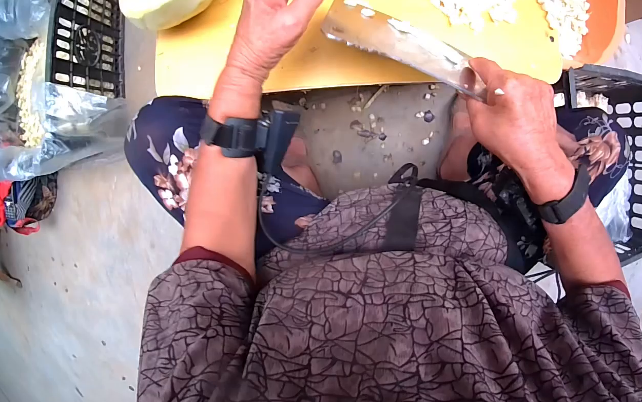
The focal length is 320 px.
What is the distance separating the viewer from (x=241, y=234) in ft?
1.008

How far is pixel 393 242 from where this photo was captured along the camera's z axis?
0.314 m

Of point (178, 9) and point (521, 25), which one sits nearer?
point (178, 9)

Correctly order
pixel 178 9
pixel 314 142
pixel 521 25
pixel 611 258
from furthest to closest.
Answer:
pixel 314 142
pixel 521 25
pixel 178 9
pixel 611 258

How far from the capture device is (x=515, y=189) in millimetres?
278

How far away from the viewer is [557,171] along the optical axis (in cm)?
21.9

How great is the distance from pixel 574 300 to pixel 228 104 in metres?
0.375

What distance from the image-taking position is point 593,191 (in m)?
0.268

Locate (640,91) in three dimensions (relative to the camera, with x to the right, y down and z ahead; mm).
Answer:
(814, -266, 456)

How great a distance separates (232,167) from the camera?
28.2 centimetres

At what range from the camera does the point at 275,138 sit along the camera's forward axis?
0.311 meters

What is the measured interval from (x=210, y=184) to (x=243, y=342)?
0.139m

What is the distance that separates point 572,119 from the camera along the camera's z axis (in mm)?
290

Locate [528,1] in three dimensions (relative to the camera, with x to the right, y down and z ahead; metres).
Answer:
(0.302, -0.298, 0.326)

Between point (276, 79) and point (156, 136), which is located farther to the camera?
point (276, 79)

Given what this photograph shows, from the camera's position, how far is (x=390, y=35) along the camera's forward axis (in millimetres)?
285

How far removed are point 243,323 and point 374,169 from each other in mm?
515

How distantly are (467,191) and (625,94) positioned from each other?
670mm

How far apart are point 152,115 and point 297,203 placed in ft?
0.674

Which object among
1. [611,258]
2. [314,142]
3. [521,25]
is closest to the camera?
[611,258]

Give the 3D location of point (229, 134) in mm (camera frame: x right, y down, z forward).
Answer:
(-83, -56, 269)

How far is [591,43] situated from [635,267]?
0.904 metres
